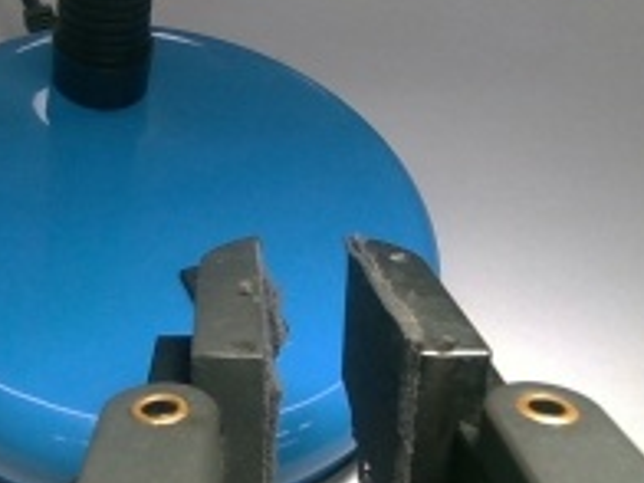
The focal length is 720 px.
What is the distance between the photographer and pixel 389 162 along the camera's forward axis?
0.628ft

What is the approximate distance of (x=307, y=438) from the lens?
13.8cm

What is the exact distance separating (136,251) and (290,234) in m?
0.036

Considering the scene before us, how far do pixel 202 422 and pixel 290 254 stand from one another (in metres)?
0.093

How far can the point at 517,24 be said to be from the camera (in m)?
0.311

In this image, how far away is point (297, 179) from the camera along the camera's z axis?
0.581 ft

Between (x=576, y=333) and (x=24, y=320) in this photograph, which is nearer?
(x=24, y=320)

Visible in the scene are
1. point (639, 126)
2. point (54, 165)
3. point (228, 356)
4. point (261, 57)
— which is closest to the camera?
point (228, 356)

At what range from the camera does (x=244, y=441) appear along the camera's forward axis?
77 mm

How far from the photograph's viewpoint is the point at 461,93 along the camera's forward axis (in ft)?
0.877

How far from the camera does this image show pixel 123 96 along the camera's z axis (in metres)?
0.173

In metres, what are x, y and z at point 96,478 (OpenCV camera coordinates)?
(-0.020, 0.021, 0.060)

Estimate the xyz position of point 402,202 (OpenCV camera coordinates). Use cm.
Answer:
(1.9, -1.0, 18.4)

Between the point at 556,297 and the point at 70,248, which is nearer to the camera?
the point at 70,248

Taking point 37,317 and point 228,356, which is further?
point 37,317

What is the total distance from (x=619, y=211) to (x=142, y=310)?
0.172 meters

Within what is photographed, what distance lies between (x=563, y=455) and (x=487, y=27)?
0.862 ft

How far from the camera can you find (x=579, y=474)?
6.4 centimetres

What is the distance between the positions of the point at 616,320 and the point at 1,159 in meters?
0.171

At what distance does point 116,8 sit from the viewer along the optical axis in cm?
15.9

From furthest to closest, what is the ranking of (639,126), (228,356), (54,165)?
(639,126), (54,165), (228,356)

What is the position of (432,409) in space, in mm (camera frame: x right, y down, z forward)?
(12, 18, 78)
